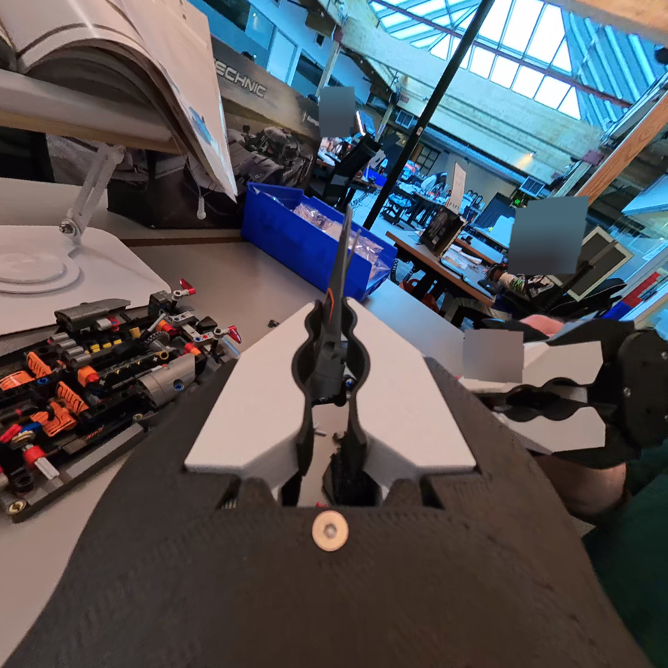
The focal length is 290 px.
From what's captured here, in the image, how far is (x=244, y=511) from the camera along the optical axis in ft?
0.17

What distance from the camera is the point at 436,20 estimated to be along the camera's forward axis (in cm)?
493.6

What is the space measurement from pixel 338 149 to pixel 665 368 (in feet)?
10.86

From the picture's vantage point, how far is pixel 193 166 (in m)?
0.45

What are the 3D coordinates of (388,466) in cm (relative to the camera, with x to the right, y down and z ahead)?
(1.3, 3.0, 6.7)

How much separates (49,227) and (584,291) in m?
2.05

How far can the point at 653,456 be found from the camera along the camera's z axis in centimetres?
33.5

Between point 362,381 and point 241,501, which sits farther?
point 362,381

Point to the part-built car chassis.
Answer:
[93, 370]

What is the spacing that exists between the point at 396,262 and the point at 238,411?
232.6 centimetres

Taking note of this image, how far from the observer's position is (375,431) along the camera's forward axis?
7.1 cm

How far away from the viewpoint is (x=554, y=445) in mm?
166

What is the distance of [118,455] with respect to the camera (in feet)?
0.66

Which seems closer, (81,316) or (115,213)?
(81,316)

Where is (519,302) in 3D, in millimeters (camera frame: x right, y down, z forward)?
(1132, -195, 1771)

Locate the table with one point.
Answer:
[226, 270]

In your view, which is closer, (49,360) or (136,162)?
(49,360)

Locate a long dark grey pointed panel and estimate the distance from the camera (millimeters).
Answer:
(336, 281), 137 millimeters

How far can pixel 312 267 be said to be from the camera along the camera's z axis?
21.27 inches
